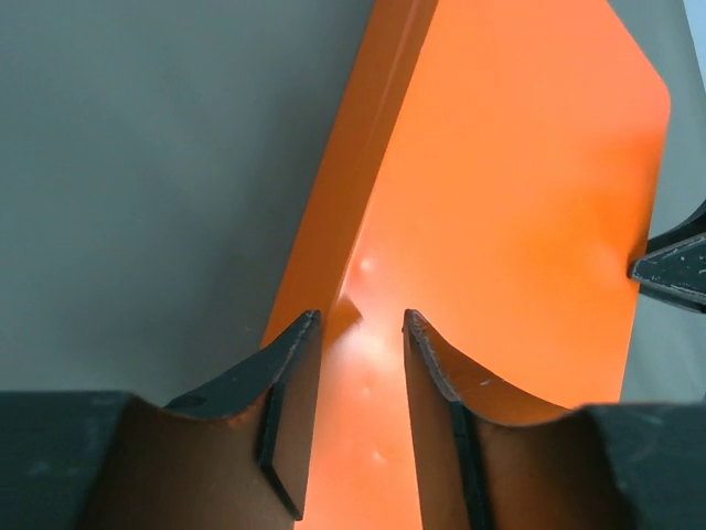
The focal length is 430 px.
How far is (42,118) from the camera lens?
0.528 ft

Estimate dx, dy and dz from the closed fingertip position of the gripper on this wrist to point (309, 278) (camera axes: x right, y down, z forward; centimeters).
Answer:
(-2.1, -1.4, 3.1)

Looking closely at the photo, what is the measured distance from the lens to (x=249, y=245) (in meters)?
0.205

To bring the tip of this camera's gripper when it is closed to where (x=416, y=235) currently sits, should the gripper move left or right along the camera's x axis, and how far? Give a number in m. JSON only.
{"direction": "right", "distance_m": 0.022}

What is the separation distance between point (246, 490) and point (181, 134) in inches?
6.59

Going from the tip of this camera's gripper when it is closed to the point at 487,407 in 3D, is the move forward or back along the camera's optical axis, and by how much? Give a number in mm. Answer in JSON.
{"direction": "back", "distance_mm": 80}

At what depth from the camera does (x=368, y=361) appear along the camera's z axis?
160mm

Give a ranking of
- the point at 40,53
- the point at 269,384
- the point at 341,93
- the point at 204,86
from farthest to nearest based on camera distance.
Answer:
the point at 341,93 > the point at 204,86 > the point at 40,53 > the point at 269,384

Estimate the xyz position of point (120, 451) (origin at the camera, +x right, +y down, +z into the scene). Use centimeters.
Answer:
(-1.8, 1.4, 3.2)

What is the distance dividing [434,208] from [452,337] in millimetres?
55

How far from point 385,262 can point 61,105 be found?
139 mm

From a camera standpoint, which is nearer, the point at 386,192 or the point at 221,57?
the point at 386,192

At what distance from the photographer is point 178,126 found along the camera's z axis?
18.7 cm

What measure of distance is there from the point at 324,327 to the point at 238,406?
0.269ft

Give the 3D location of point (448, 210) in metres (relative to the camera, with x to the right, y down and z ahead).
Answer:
(0.038, -0.023, 0.182)

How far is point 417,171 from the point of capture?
0.566ft

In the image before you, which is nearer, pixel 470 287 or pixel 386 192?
pixel 386 192

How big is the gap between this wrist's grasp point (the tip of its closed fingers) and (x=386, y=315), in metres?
0.018

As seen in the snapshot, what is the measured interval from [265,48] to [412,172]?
10.4cm

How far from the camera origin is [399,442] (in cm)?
16.9

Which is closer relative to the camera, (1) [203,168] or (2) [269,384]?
(2) [269,384]

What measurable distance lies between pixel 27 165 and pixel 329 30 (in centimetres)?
15.6

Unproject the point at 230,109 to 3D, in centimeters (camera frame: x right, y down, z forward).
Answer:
(-6.0, -7.3, 20.0)

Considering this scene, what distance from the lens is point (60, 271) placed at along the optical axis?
0.164 meters

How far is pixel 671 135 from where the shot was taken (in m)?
0.468

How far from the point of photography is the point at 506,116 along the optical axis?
7.85 inches

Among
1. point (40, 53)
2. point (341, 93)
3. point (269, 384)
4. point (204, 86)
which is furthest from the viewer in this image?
point (341, 93)
